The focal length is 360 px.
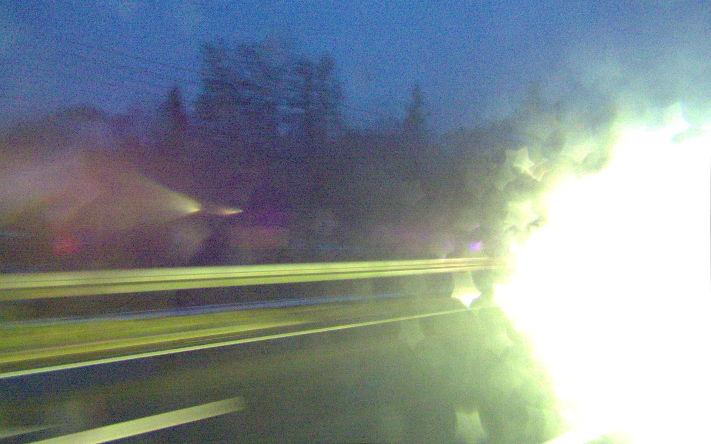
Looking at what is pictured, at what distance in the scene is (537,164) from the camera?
4178 cm

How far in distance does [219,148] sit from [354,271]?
104 ft

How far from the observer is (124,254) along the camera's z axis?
39.9 metres

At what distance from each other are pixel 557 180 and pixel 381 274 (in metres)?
44.8

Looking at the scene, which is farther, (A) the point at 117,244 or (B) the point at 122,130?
(B) the point at 122,130

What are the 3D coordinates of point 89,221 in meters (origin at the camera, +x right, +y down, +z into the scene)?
(-28.46, -0.30, 38.61)

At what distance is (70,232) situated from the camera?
35.9 meters

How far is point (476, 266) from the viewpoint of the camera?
829 centimetres

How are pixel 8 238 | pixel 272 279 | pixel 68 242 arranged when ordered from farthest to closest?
1. pixel 68 242
2. pixel 8 238
3. pixel 272 279

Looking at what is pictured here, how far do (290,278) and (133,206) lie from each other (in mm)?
43830

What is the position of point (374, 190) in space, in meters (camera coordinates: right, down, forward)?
(1.89, -3.78, 42.47)

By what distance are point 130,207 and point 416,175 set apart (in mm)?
32798

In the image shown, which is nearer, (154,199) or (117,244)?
(117,244)

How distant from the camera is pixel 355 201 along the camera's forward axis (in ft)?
133

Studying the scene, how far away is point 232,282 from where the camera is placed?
553 cm

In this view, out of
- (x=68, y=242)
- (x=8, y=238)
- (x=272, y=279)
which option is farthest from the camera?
(x=68, y=242)

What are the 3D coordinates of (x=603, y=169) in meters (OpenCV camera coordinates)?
(27.65, -5.99, 41.06)

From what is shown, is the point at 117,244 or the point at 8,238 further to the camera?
the point at 117,244

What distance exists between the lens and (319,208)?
43992 millimetres

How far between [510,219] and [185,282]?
44062mm

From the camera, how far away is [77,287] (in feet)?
15.0

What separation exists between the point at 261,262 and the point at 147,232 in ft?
140

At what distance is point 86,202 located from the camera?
39250 millimetres
